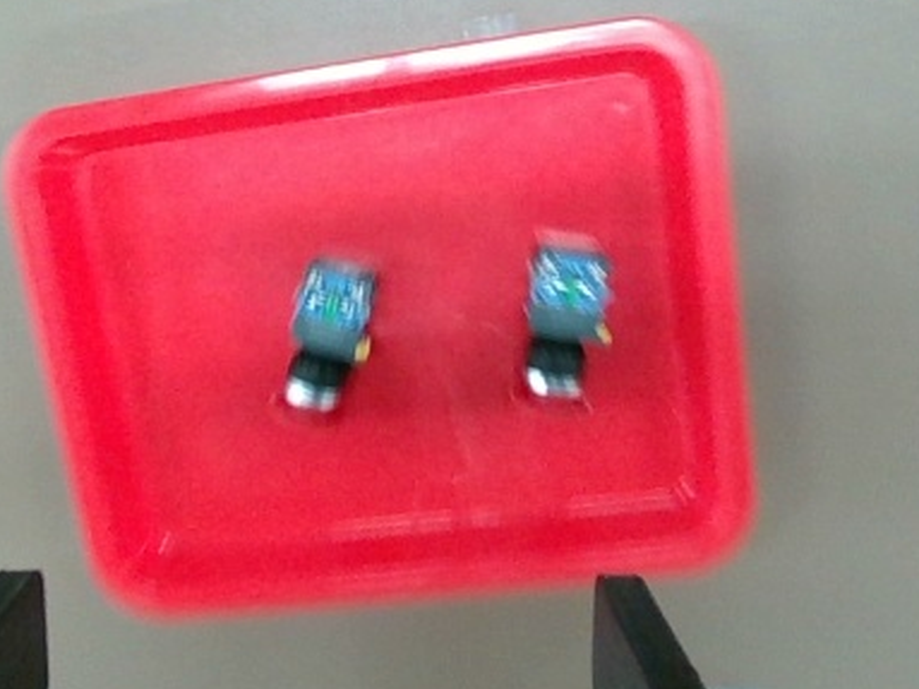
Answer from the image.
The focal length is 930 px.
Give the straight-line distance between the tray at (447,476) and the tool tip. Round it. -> The gap between the jaw tips and the tray at (447,476) is about 0.32m.
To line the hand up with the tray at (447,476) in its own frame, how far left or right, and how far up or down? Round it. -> The in-plane displacement from the gripper axis to the tray at (447,476) amounts to 0.04m to the right and 0.08m down.
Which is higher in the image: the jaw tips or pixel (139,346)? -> In the image, pixel (139,346) appears higher than the jaw tips.
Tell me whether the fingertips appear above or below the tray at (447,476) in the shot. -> The fingertips appear below the tray at (447,476) in the shot.
